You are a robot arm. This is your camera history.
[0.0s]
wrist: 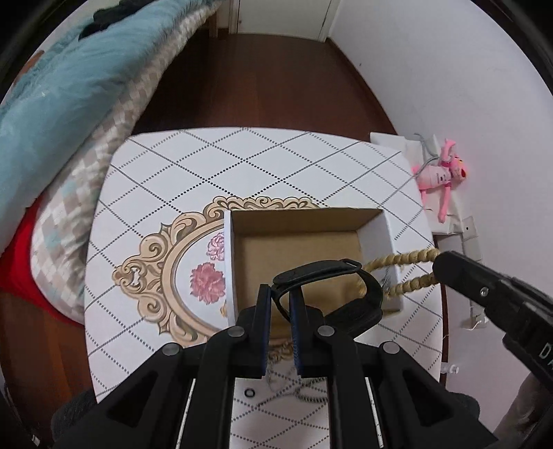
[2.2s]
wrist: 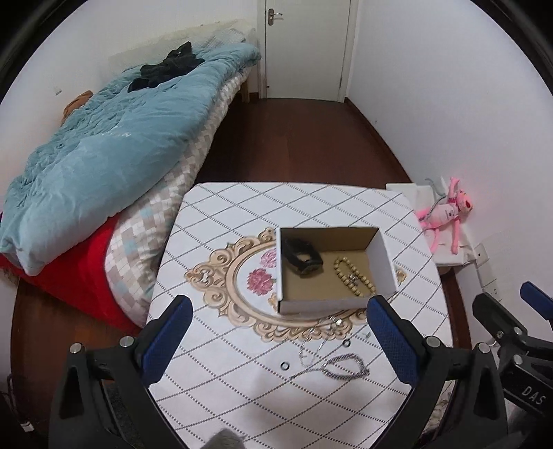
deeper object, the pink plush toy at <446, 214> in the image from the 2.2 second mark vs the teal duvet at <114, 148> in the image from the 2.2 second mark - The pink plush toy.
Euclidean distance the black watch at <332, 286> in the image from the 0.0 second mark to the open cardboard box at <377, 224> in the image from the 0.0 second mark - 9.5 centimetres.
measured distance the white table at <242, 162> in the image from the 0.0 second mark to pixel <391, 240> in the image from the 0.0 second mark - 22.7 centimetres.
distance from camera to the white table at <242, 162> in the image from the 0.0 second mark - 29.5 centimetres.
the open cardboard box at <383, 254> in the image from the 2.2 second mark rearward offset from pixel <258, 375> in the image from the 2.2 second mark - 5.3 centimetres.
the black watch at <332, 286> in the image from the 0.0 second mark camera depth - 25.5 centimetres.
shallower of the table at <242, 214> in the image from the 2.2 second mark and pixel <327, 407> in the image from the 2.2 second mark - Pixel <327, 407> in the image from the 2.2 second mark.
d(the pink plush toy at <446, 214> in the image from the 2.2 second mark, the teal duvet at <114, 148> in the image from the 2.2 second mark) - 112.4 centimetres.
